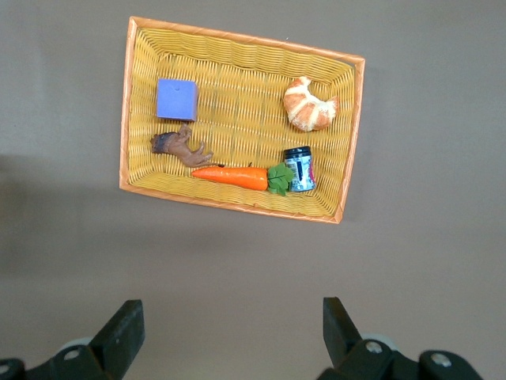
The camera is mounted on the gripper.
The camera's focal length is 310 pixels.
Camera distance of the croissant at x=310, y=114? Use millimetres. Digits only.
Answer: 526
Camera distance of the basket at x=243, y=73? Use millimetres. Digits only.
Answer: 562
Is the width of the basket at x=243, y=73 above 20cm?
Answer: yep
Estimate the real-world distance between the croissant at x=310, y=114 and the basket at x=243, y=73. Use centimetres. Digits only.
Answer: 14.9
